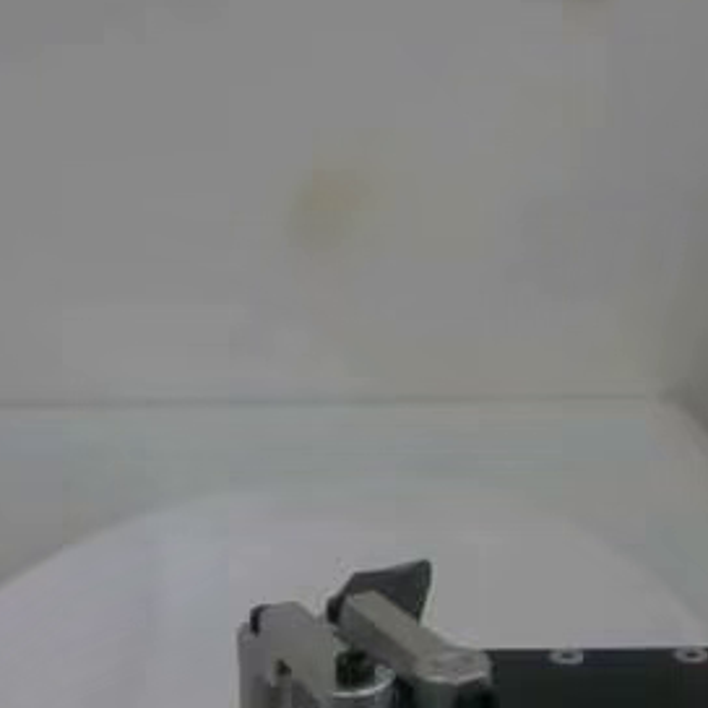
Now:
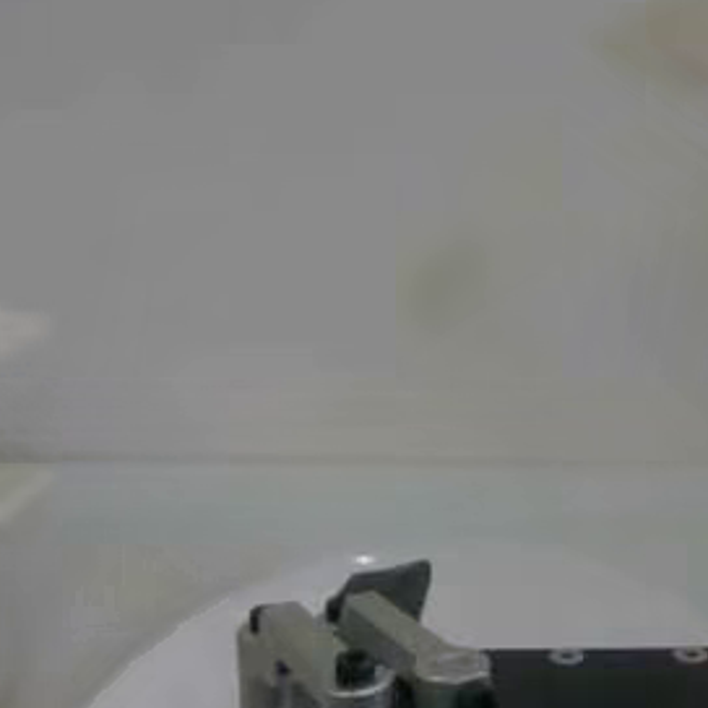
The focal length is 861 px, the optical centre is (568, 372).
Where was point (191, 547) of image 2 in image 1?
[34, 494]
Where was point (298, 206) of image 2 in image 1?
[145, 118]
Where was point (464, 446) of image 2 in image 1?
[342, 380]
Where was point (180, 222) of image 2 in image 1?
[7, 134]
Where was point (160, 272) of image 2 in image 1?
out of view
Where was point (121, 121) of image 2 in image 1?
out of view
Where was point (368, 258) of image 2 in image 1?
[228, 177]
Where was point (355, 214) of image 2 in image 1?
[211, 128]
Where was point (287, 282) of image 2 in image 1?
[137, 203]
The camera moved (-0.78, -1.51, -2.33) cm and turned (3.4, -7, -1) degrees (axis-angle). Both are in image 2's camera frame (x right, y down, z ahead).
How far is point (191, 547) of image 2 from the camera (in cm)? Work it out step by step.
Match in image 1: (34, 494)
Lens distortion: too large to triangulate
Depth by eye ~ 52.8 cm
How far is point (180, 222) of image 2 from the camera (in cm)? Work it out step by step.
Match in image 1: (7, 134)
Lens distortion: too large to triangulate
Depth by eye ~ 58.8 cm
